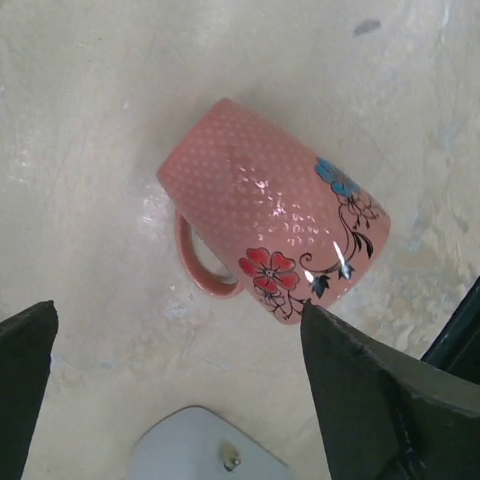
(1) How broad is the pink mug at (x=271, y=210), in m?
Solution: 0.105m.
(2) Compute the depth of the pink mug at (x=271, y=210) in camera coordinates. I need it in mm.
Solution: 195mm.
